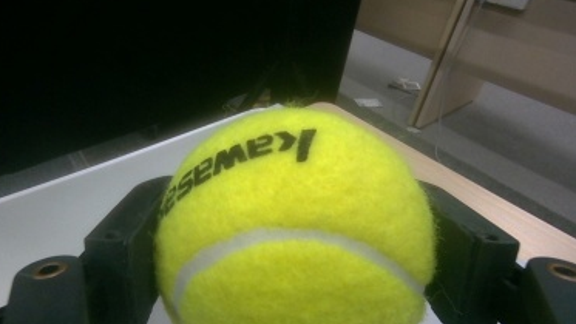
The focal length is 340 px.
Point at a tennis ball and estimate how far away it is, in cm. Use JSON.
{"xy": [294, 239], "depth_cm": 5.7}
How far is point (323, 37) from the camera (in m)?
1.279
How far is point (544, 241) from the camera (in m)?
0.327
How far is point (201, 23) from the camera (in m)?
1.165
